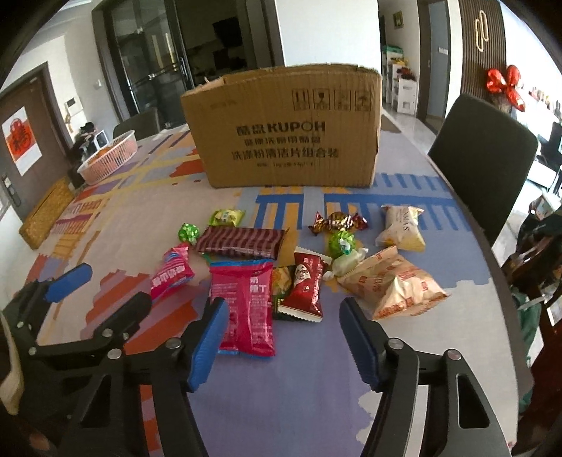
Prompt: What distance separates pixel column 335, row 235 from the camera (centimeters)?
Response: 19.3 centimeters

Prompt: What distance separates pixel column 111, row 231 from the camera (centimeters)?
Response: 28.9 centimeters

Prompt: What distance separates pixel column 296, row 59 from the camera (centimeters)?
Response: 96.3 centimeters

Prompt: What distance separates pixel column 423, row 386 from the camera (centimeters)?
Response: 11.1 centimeters

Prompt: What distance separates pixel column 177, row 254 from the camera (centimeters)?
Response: 19.7 centimeters

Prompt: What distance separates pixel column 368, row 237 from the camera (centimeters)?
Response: 21.2 centimeters

